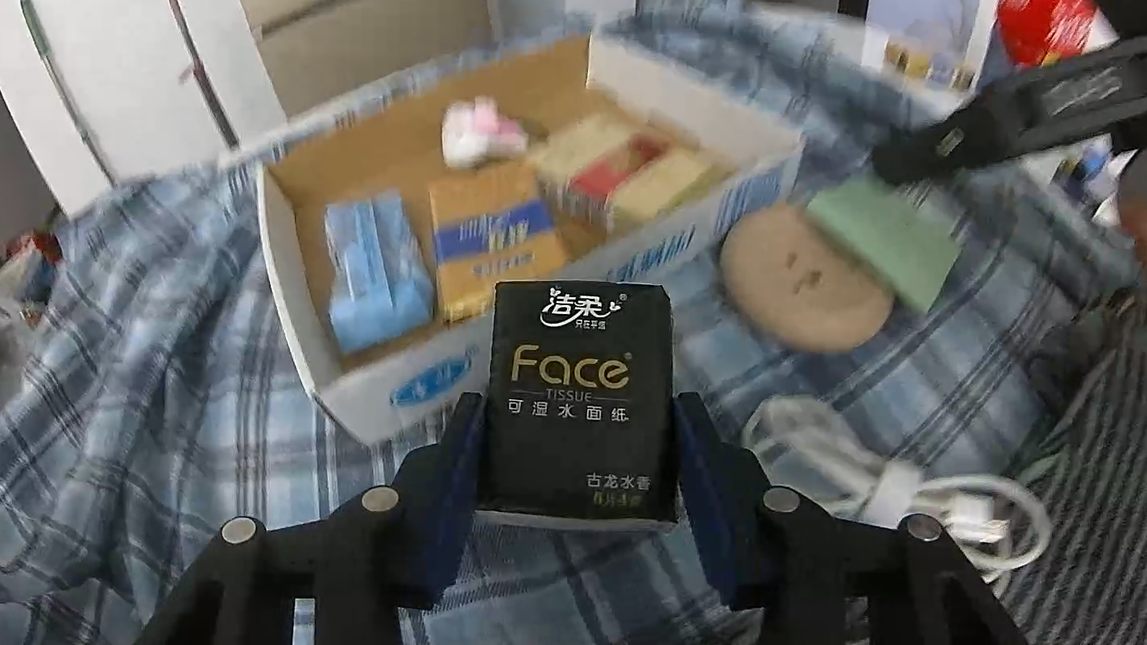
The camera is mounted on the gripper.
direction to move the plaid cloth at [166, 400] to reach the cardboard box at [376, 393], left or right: right
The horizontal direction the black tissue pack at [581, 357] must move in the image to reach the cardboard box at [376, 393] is left.
